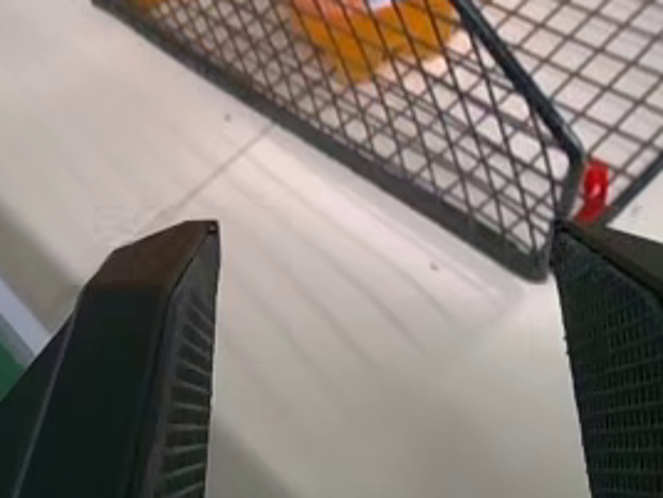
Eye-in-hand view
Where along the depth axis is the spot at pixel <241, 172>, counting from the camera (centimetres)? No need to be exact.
33 cm
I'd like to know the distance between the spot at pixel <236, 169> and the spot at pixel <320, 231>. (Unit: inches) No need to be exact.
2 in
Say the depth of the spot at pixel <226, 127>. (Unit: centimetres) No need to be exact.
34 cm
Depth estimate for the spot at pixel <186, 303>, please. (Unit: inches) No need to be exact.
3 in
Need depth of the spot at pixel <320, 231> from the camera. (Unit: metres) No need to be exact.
0.30 m
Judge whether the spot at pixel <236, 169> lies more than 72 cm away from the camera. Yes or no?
no
